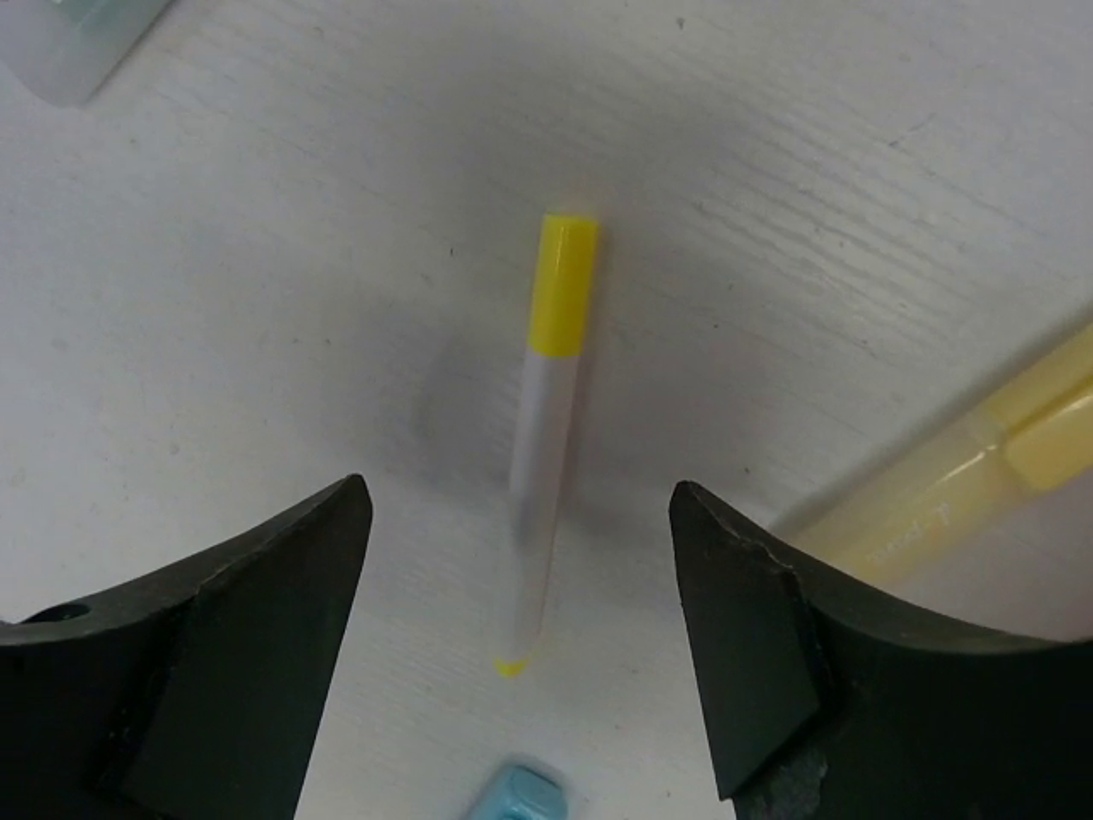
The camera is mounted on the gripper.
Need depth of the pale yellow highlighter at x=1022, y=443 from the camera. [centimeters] ~14.0 centimeters.
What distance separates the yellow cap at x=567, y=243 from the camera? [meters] ~0.146 meters.
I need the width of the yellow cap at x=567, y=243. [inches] ~0.5 inches.
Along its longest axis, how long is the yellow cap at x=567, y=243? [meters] ~0.032 meters.
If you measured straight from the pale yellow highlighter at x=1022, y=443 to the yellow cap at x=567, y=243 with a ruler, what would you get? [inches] ~4.1 inches.
